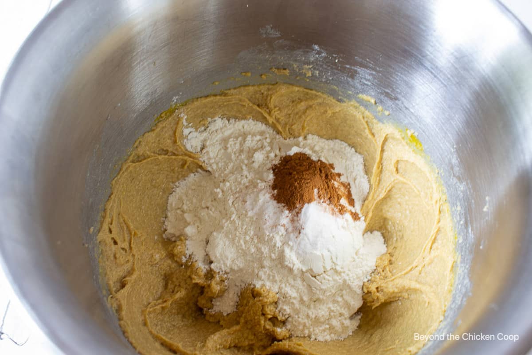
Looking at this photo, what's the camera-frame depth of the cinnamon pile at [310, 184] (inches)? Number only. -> 9.6
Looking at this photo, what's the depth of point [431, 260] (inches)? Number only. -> 9.3
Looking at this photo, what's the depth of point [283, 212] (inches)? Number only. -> 9.5
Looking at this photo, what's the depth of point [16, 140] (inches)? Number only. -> 7.6
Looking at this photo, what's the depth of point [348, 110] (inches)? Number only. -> 10.5
